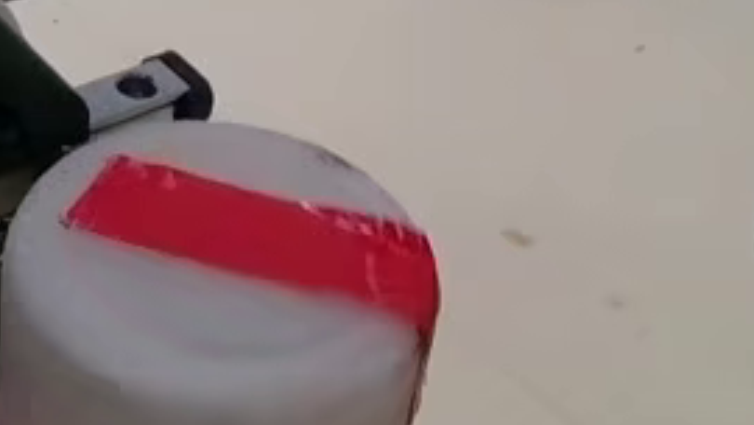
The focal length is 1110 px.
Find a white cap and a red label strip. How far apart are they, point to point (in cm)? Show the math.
White cap: pixel (208, 418), depth: about 9.2 cm
Red label strip: pixel (160, 208), depth: about 10.6 cm
Difference across the image: about 1.8 cm
Depth difference = 10.6 - 9.2 = 1.4 cm
Total distance = sqrt(difference across the image^2 + depth difference^2) = sqrt(1.8^2 + 1.4^2) = 2.3 cm
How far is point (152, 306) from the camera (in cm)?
9.7
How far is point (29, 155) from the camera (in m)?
0.146
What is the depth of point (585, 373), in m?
0.358
